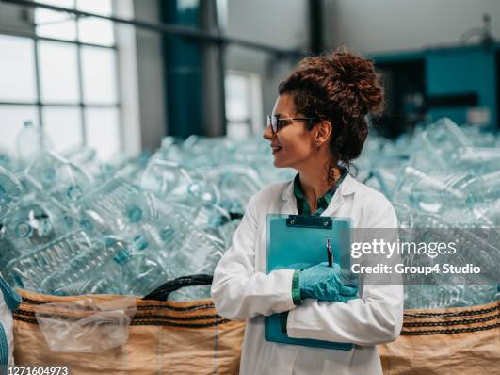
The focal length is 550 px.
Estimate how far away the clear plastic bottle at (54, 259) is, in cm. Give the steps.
Opposite edges: (12, 281), (91, 241)
True span: about 31.6 cm
Span in pixels = sqrt((91 - 12)^2 + (281 - 241)^2) = 89 px
Depth = focal length * true span / span in pixels = 550 * 31.6 / 89 = 195.3 cm
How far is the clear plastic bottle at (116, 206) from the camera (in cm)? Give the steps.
Opposite edges: (77, 206), (155, 206)
True span: about 31.8 cm
Span in pixels = 155 - 77 = 78 px
Depth = focal length * true span / span in pixels = 550 * 31.8 / 78 = 224.2 cm
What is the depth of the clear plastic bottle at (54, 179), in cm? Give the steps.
Opposite edges: (29, 163), (82, 194)
True span: about 30.3 cm
Span in pixels = sqrt((82 - 29)^2 + (194 - 163)^2) = 61 px
Depth = focal length * true span / span in pixels = 550 * 30.3 / 61 = 273.2 cm
